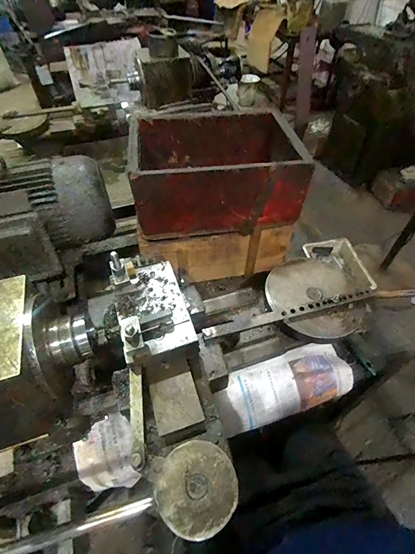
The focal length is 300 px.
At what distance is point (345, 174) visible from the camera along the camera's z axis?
2438 millimetres

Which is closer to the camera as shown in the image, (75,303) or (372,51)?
(75,303)

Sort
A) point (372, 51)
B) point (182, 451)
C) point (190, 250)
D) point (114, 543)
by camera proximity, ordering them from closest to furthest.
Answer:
point (182, 451), point (190, 250), point (114, 543), point (372, 51)

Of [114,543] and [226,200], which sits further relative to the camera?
[114,543]

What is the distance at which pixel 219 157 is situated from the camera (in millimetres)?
775

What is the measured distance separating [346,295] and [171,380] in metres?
0.366

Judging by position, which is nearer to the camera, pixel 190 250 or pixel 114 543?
pixel 190 250

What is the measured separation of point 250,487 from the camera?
1.777ft

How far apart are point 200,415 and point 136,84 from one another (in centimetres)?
119.1

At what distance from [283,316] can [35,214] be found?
0.505 meters

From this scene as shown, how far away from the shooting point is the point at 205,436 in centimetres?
43.3

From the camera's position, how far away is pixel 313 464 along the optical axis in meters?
0.567

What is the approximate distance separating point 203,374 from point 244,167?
0.369 m

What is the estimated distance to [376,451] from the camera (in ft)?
3.677

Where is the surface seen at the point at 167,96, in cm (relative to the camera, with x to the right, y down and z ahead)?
(-15.1, -67.9, 114.5)

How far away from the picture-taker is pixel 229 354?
0.538m

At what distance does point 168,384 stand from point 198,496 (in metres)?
0.151

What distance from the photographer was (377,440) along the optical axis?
113.7 cm

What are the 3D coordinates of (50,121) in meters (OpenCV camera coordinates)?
(-0.612, -0.605, 1.183)

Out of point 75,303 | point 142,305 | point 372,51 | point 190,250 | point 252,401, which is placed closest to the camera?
point 142,305

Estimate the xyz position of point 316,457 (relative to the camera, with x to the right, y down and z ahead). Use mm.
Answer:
(206, 341, 573)

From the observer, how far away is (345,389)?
622 mm

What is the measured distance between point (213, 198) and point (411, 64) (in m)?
1.927
